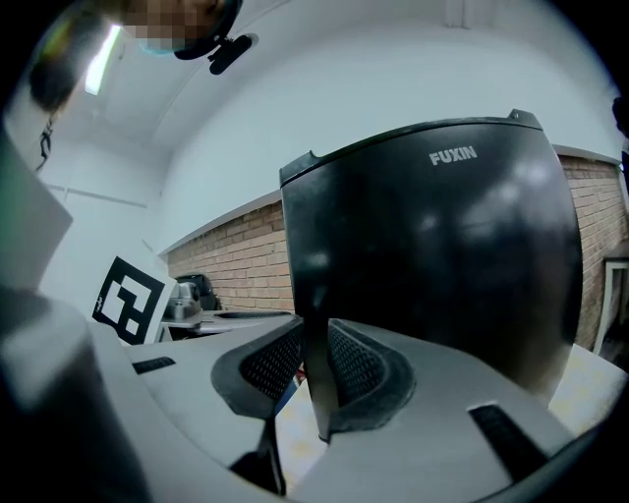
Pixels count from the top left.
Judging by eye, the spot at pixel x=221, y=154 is 87.4 cm from the camera.
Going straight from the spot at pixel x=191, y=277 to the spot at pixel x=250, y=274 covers 60.2 cm.
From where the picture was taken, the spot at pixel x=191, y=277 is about 97.1 cm away.
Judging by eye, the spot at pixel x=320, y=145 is 55.6 cm from the camera.
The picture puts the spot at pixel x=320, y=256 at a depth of 16.7 cm.
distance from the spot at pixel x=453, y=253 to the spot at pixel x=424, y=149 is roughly 10.6 cm
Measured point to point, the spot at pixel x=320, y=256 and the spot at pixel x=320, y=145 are 58.6 cm apart.
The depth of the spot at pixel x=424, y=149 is 11.5 cm.
